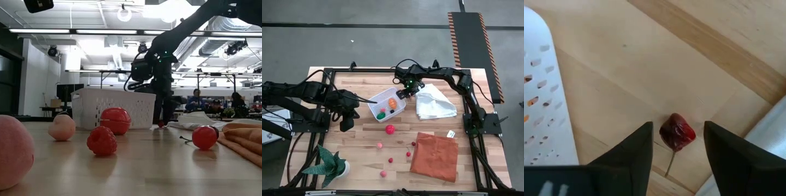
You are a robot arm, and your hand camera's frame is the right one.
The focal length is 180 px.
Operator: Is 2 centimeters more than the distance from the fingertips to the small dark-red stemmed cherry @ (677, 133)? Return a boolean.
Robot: true
